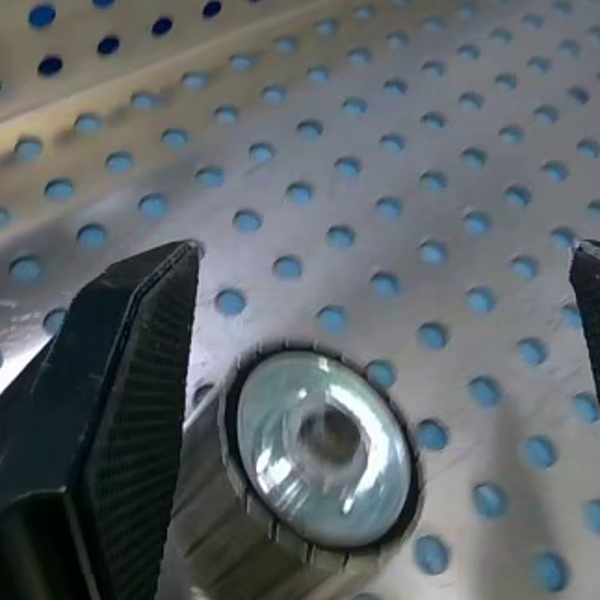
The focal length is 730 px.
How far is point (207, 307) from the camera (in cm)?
14.9
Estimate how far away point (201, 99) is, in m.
0.18
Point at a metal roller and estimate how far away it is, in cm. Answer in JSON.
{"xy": [298, 493], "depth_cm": 9.7}
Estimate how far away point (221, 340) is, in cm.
14.4
